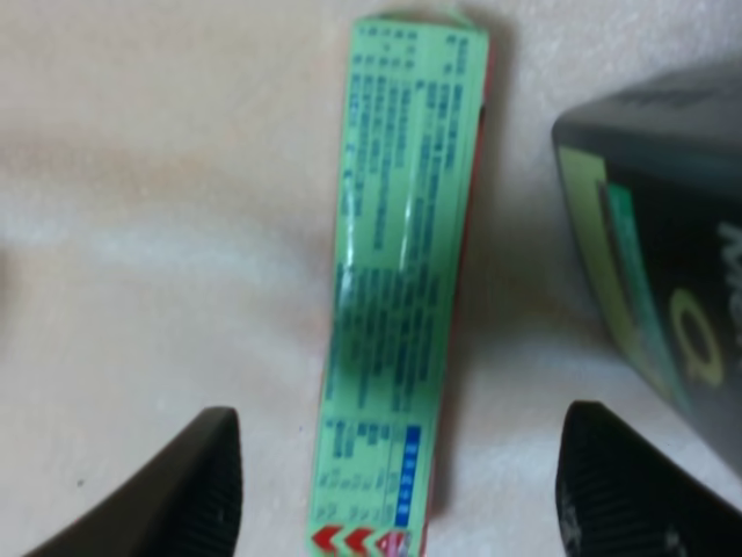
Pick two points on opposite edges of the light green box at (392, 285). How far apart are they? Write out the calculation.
Actual size ≈ 2.7 cm
Edges: (333, 280), (455, 291)
Size in pixels = √((455 - 333)² + (291 - 280)²) = 122 px
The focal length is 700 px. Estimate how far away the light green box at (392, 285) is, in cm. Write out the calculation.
Distance from the camera = focal length × actual size / size in pixels = 700 × 2.7 / 122 = 15.5 cm
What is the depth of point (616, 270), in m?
0.141
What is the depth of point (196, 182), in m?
0.165
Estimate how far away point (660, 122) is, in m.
0.112
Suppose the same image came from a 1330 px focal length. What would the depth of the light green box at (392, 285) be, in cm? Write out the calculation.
Distance from the camera = focal length × actual size / size in pixels = 1330 × 2.7 / 122 = 29.4 cm
